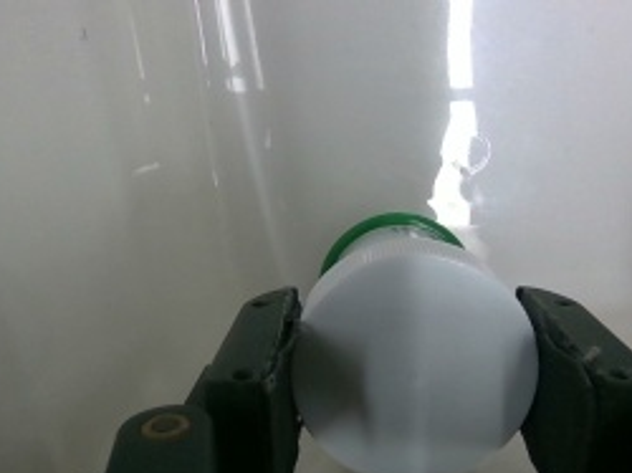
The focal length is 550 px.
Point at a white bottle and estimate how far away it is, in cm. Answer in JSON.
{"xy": [410, 380], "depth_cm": 8.8}
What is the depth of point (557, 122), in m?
0.163
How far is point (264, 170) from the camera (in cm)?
16.4
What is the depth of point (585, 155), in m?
0.166
